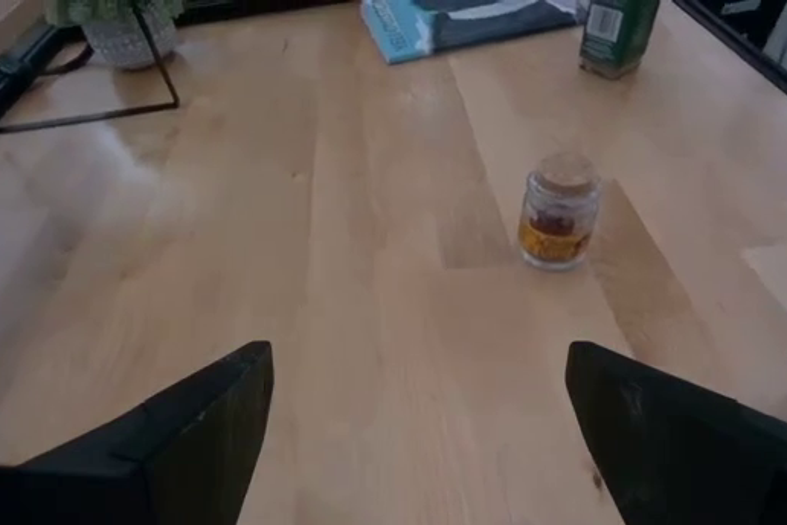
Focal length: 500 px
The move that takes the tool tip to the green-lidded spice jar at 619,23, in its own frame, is 0.18 m to the right, 0.12 m up and 0.35 m forward.
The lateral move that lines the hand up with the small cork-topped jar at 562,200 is 0.09 m to the right.
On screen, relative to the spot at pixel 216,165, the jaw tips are lower.
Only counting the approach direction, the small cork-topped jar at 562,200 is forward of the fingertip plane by 0.16 m.
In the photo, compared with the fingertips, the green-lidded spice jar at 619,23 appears higher.
